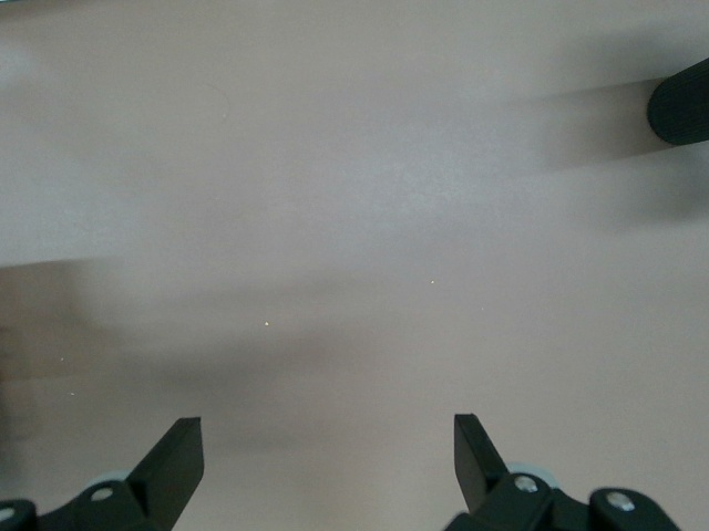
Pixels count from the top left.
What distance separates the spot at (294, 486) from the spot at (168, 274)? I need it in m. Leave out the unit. 0.369
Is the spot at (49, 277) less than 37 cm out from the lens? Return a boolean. false
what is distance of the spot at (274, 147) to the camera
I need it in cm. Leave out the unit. 59.7
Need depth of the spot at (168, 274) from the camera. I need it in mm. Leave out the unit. 618
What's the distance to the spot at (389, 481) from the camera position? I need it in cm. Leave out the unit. 64.6
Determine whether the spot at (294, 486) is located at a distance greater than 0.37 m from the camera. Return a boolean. true
